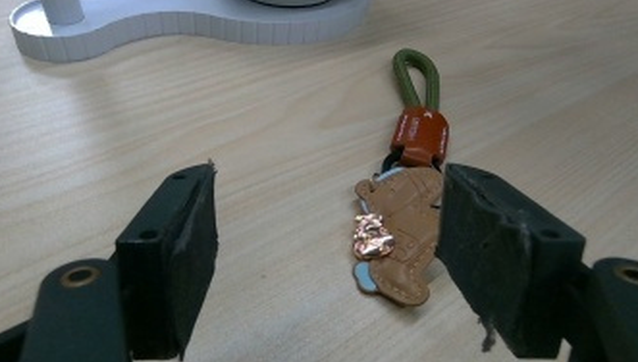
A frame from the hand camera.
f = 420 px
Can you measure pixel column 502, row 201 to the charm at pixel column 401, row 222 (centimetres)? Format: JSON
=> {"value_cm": 7.6}
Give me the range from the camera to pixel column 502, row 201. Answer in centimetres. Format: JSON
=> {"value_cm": 8.3}
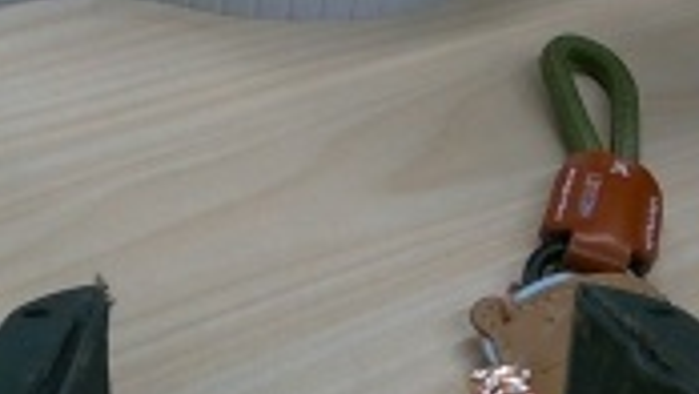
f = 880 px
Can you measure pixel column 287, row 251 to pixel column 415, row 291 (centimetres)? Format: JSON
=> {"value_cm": 2.9}
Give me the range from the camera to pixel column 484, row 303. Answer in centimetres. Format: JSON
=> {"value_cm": 17.2}
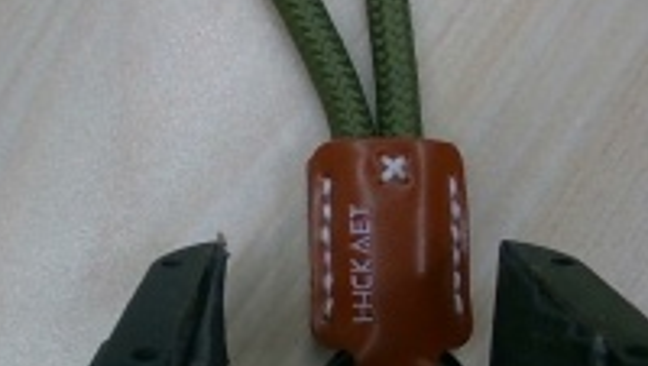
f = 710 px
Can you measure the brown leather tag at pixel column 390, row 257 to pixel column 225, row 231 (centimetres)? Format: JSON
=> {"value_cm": 3.0}
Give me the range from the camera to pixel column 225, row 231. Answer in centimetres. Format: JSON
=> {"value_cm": 11.8}
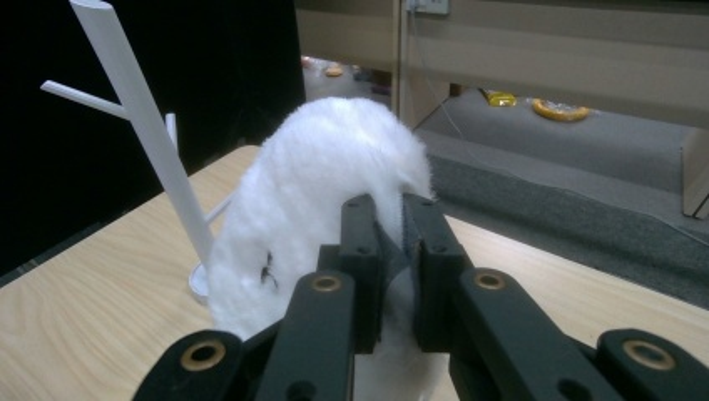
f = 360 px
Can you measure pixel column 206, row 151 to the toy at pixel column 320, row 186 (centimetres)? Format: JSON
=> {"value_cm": 141.5}
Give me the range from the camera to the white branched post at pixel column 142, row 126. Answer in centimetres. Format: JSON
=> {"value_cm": 25.3}
